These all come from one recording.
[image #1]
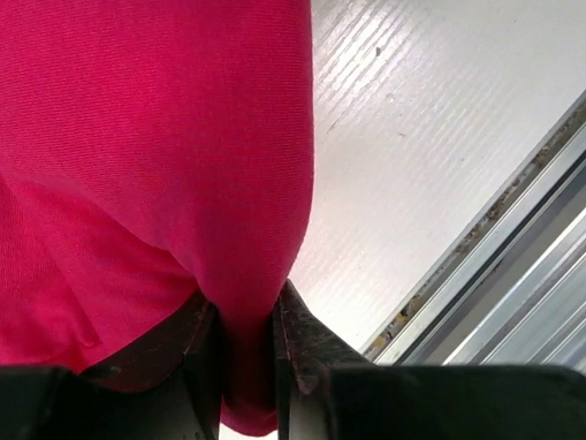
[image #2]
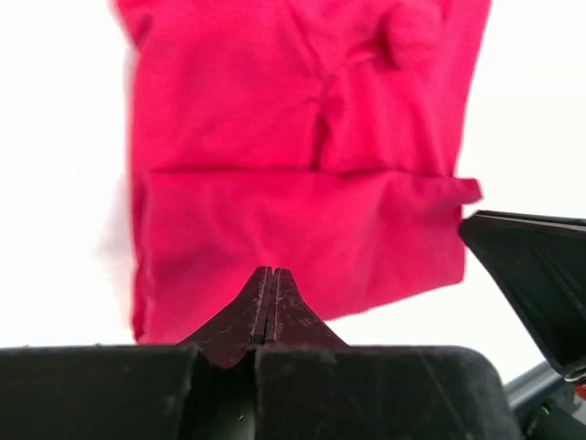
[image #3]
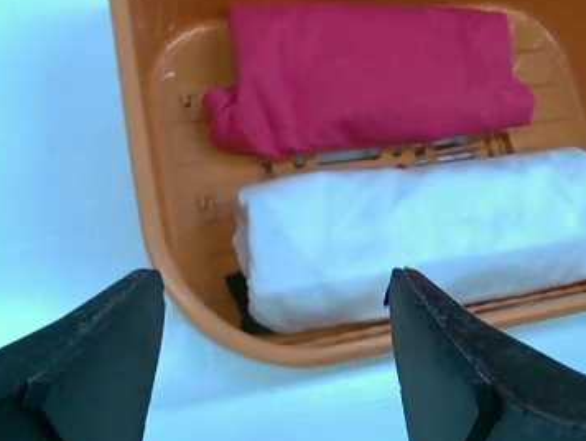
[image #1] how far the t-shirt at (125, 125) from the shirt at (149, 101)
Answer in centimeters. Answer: 0.8 cm
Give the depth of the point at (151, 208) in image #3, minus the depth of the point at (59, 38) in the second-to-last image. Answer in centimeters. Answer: 14.9 cm
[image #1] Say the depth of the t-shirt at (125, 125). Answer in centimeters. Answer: 10.9 cm
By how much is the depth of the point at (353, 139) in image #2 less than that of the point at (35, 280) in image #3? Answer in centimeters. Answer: 22.1 cm
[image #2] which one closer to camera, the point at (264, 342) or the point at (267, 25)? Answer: the point at (264, 342)
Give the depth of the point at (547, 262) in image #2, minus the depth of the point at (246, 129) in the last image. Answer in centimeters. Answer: -25.6 cm
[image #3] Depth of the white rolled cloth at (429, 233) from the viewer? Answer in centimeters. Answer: 41.9 cm
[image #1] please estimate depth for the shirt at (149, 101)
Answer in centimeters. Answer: 10.7 cm
